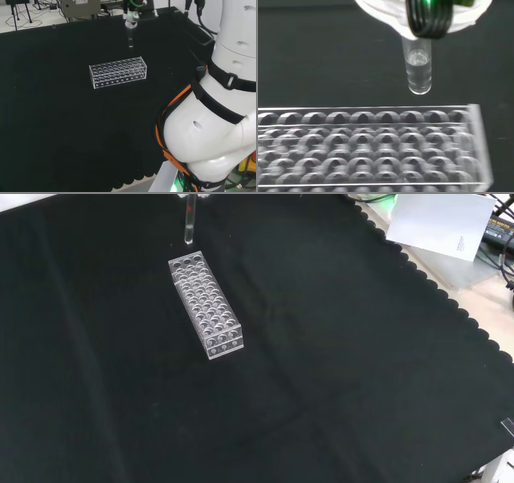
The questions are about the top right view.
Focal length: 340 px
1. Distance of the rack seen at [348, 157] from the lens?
About 44.5 centimetres from the camera.
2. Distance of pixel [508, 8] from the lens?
About 61.7 centimetres from the camera.
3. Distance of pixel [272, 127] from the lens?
About 46.4 centimetres from the camera.
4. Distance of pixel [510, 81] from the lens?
About 52.9 centimetres from the camera.
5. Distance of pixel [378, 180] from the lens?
About 43.0 centimetres from the camera.
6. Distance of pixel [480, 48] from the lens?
About 56.2 centimetres from the camera.
